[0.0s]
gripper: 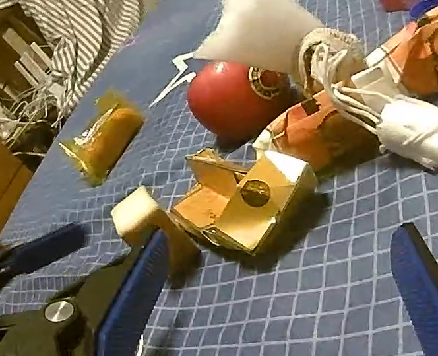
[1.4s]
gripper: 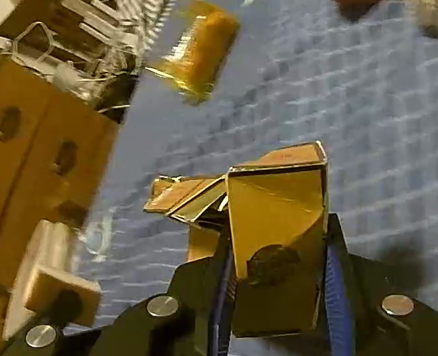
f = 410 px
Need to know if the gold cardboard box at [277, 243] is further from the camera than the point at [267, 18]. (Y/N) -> N
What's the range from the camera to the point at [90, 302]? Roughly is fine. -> 235 mm
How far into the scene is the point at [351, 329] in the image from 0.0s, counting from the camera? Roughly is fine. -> 152 mm
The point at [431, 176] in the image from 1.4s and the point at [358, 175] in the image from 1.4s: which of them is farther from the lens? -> the point at [358, 175] in the image from 1.4s
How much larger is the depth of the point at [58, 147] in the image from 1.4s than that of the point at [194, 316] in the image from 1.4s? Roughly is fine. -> 984 mm
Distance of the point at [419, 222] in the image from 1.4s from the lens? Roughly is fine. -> 137 mm
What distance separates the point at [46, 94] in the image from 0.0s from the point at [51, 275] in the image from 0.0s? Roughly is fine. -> 1198 mm
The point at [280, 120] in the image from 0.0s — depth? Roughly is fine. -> 219 mm
